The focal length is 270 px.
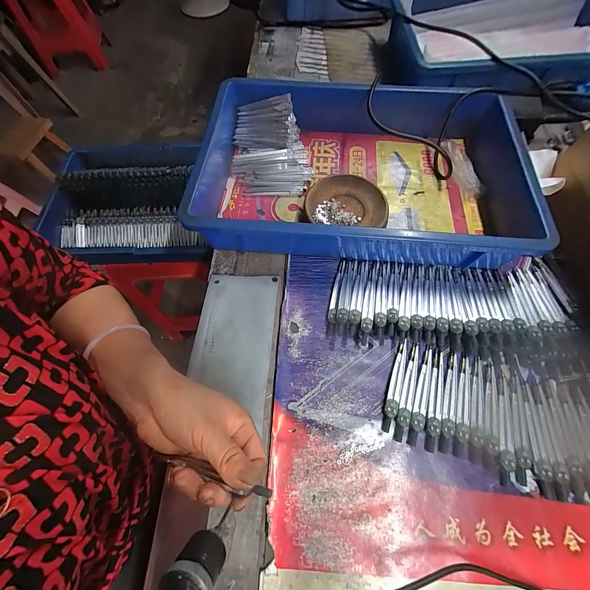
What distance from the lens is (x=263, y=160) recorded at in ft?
1.386

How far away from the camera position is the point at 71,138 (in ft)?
4.857

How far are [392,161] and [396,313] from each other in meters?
0.274

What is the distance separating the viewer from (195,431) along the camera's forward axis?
20.8cm

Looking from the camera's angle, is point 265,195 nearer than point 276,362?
No

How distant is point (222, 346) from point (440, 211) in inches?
14.54

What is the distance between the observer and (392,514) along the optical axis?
0.262 meters

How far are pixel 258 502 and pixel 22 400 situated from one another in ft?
0.725

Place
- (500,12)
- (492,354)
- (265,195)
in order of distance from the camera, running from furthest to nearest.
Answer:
(500,12), (265,195), (492,354)

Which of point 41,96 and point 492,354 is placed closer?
point 492,354

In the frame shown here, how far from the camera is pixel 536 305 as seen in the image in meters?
0.333

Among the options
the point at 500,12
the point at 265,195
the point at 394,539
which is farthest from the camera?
the point at 500,12

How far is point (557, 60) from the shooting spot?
0.408 m

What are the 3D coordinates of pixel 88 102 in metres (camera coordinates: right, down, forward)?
(-1.185, -1.107, 1.528)

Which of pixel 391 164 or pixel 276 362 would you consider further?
pixel 391 164

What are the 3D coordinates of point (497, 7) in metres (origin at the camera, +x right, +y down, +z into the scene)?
(0.408, -0.579, 0.535)

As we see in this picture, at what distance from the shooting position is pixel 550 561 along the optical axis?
0.803 feet

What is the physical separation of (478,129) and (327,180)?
27.6 cm

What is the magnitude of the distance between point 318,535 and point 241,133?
535mm

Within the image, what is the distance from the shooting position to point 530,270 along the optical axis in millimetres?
357

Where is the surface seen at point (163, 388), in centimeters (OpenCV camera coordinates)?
(-11.0, 7.8, 22.3)

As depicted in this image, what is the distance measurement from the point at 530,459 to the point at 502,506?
0.055 meters

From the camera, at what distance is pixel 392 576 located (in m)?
0.242
